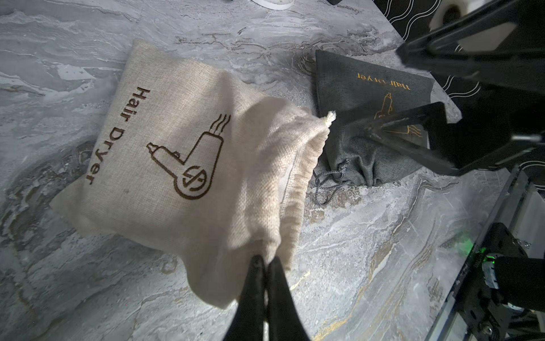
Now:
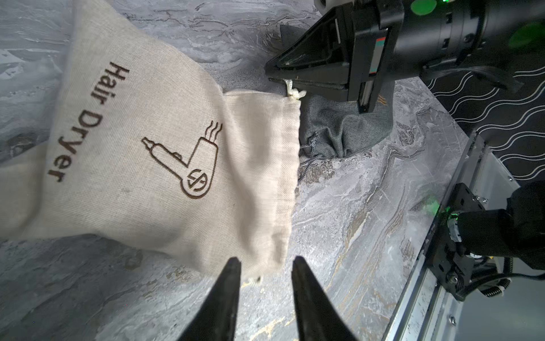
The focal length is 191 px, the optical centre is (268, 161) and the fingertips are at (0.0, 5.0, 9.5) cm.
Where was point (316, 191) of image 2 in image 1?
[342, 216]
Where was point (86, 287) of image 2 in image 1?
[128, 285]
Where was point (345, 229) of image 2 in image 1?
[369, 259]
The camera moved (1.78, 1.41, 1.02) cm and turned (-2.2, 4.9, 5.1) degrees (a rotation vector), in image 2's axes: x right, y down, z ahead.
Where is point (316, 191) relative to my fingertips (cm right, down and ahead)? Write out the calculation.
In image 1: (342, 216)
Lens distortion: small
With the camera's turn undone = (342, 216) rotated by (2.2, -4.9, -5.1) degrees = (327, 201)
Disparity in x = 327 − 316 = 11 px
Pixels from centre = 327 − 268 = 59 px
Depth = (focal length × move right − pixels from centre × move ahead) ÷ disparity = (191 × 1.78 − 59 × 1.02) ÷ 11 = (339.98 − 60.18) ÷ 11 = 279.8 ÷ 11 = 25.4 cm
Right of the camera ≈ 6.5 cm
Down from the camera ≈ 3.7 cm
From the fingertips = (right, down, depth) − fingertips = (6.5, 3.7, 25.4) − (0.0, 5.0, 9.5) = (6.5, -1.3, 15.9) cm
Between the fingers? no
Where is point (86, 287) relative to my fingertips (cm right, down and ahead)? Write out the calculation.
In image 1: (128, 285)
Lens distortion: small
With the camera's turn undone = (128, 285) rotated by (2.2, -4.9, -5.1) degrees = (117, 296)
Disparity in x = 117 − 86 = 31 px
Pixels from centre = 117 − 268 = -151 px
Depth = (focal length × move right − pixels from centre × move ahead) ÷ disparity = (191 × 1.78 − (-151) × 1.02) ÷ 31 = (339.98 − (-154.02)) ÷ 31 = 494 ÷ 31 = 15.9 cm
Right of the camera ≈ -15.2 cm
Down from the camera ≈ 9.9 cm
From the fingertips = (right, down, depth) − fingertips = (-15.2, 9.9, 15.9) − (0.0, 5.0, 9.5) = (-15.2, 4.9, 6.4) cm
Between the fingers? no
